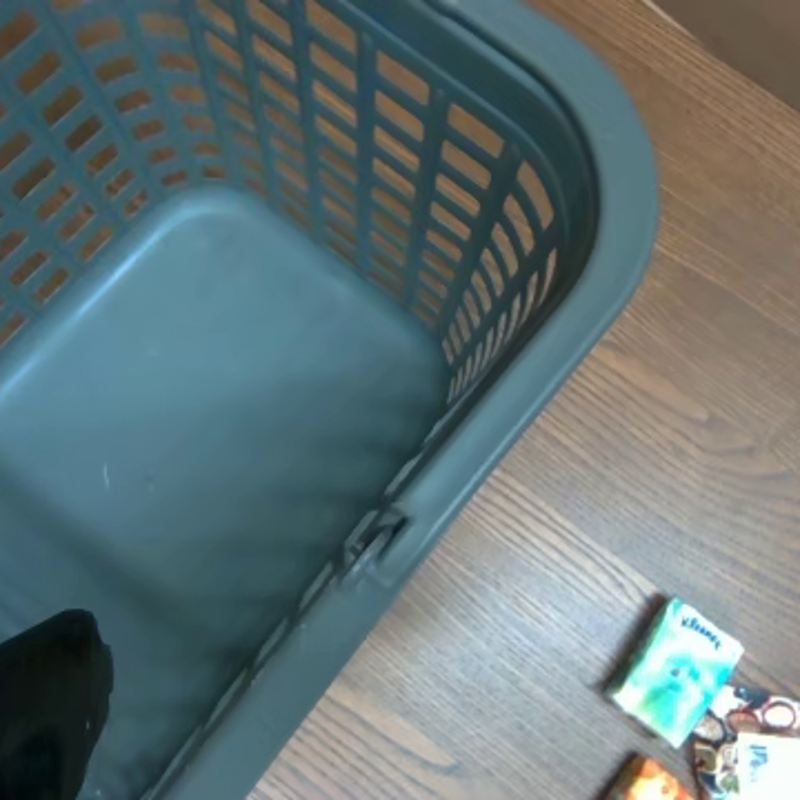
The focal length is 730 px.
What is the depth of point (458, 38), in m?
0.238
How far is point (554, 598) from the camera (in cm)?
47.0
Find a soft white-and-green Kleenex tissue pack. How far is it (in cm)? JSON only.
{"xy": [687, 654], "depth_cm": 44.8}
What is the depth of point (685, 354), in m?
0.518
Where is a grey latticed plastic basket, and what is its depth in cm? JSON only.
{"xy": [203, 252], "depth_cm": 46.5}
